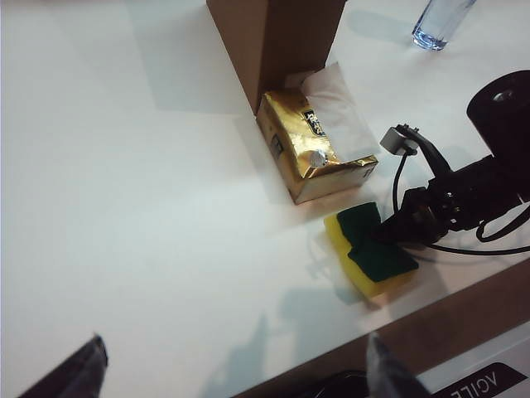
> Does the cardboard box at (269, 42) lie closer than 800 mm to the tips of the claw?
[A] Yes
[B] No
A
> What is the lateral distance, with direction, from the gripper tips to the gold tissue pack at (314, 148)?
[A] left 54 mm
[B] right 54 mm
B
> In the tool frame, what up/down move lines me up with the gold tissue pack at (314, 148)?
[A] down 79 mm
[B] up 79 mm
A
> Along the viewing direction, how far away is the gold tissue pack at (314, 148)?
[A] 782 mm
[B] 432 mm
B
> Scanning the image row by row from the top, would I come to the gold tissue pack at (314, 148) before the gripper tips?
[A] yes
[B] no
A
